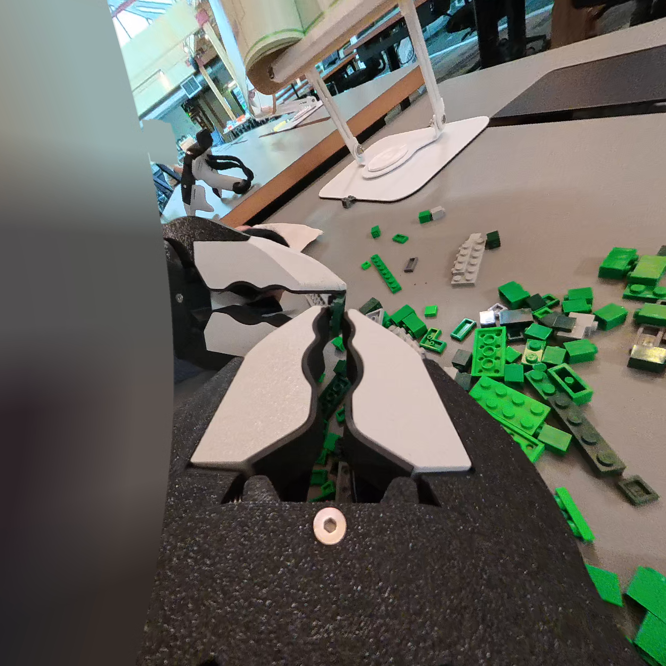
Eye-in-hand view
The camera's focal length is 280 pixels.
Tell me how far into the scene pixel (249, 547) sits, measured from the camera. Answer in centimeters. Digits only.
4.7
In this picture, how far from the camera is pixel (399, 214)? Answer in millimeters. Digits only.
311
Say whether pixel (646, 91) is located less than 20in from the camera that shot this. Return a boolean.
True
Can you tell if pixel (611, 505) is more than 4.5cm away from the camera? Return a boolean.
True
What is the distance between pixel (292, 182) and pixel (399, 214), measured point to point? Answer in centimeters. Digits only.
32.3
